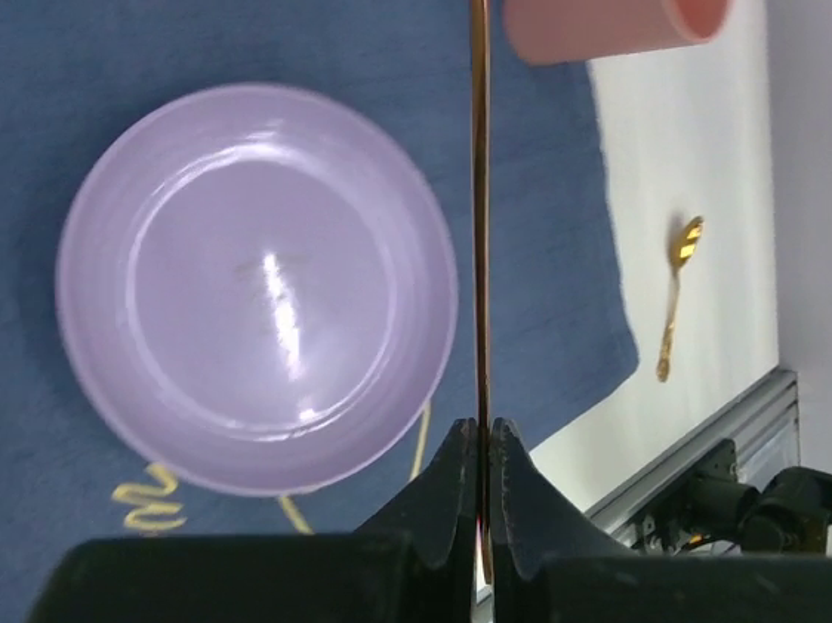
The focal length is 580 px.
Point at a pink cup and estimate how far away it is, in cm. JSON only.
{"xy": [549, 30], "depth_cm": 37.0}
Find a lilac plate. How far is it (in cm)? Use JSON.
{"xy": [256, 259], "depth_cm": 29.4}
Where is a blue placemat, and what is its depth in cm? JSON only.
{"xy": [89, 67], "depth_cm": 24.1}
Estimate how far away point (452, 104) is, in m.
0.371
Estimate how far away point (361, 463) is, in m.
0.319
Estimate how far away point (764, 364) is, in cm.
75.0
